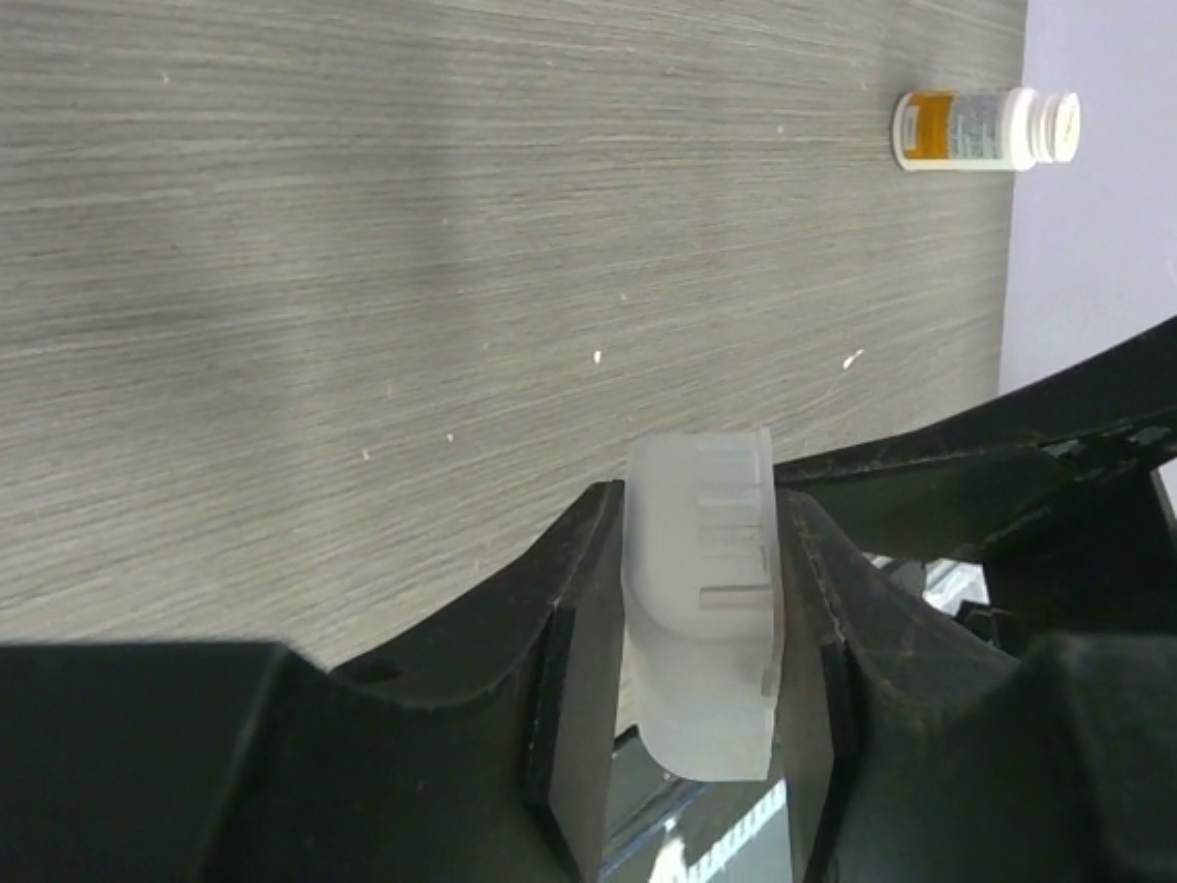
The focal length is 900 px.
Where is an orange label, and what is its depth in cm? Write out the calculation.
Location: (927, 106)
Endpoints: (927, 92), (927, 158)
Span in the image = 158 - 92 = 66 px
Real span ≈ 4.2 cm
Depth = focal length · real span / span in the image = 900 · 4.2 / 66 = 57.3 cm
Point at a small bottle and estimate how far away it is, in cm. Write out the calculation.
Location: (987, 129)
Endpoints: (894, 129), (1078, 129)
Span in the image = 1078 - 894 = 184 px
Real span ≈ 11.1 cm
Depth = focal length · real span / span in the image = 900 · 11.1 / 184 = 54.3 cm
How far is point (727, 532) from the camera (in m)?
0.13
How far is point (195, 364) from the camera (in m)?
0.26
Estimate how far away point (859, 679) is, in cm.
7.0
